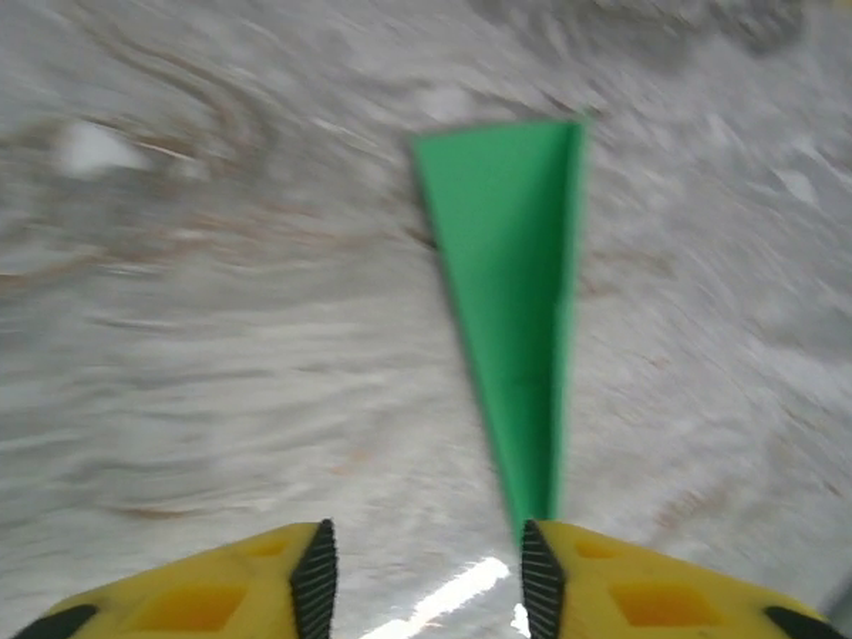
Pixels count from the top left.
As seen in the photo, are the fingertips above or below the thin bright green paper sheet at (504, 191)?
The fingertips appear below the thin bright green paper sheet at (504, 191) in the photo.
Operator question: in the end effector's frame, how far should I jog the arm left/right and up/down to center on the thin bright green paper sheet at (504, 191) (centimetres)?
Go 3.2 centimetres to the right and 2.8 centimetres up.
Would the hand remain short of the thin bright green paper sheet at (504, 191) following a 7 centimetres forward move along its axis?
Yes
